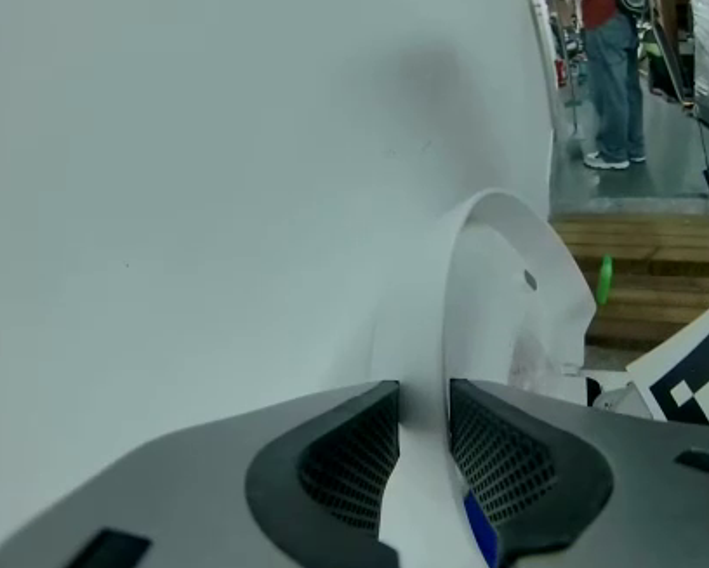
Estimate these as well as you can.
- the person depth (from camera): 51.6 centimeters
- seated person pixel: Not found
- the spot at pixel <457, 129> ↔ the spot at pixel <346, 148> distance: 22.0 centimeters
